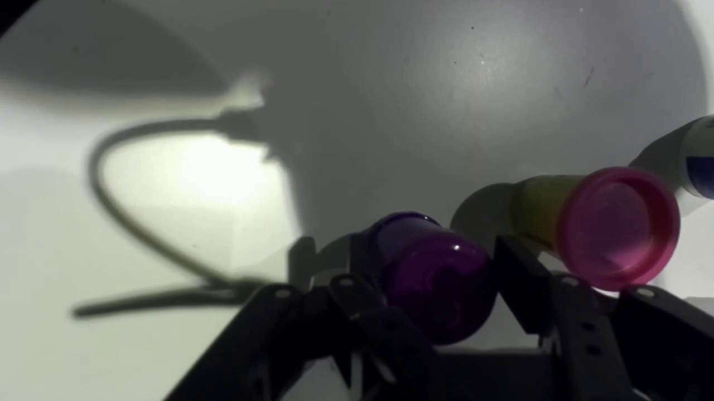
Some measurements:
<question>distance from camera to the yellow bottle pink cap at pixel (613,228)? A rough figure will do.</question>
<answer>0.17 m</answer>
